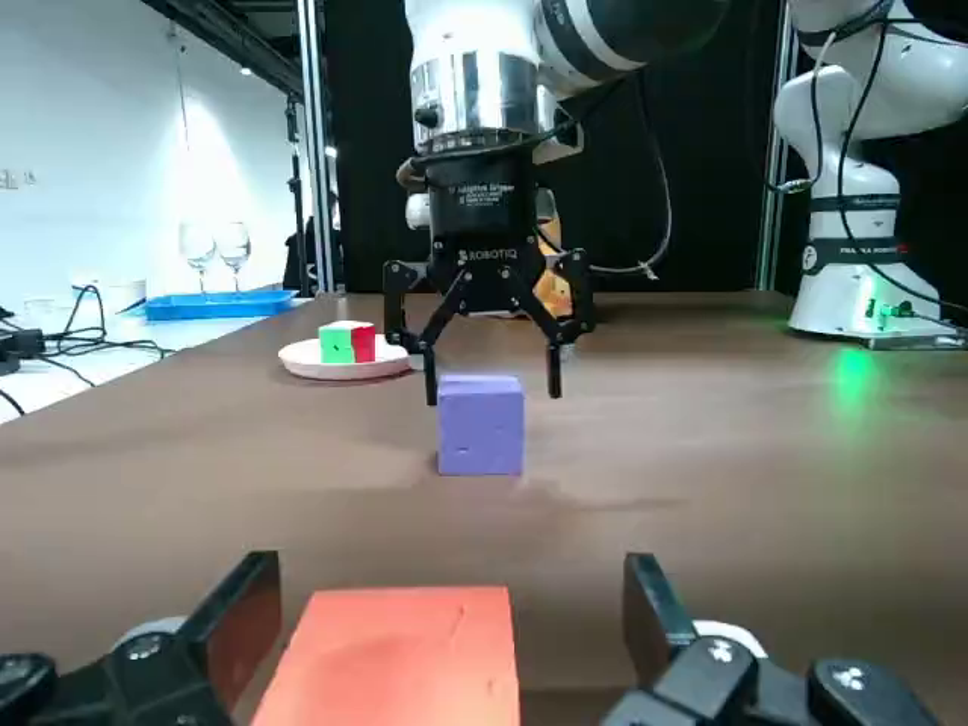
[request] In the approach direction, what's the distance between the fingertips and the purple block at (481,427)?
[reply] Close to 0.253 m.
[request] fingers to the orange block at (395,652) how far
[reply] Close to 0.030 m.
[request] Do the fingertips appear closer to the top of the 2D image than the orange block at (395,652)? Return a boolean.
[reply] True.
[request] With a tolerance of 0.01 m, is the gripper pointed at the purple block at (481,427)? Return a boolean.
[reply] False
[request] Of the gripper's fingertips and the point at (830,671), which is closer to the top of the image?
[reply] The gripper's fingertips are closer to the top edge than the point at (830,671).
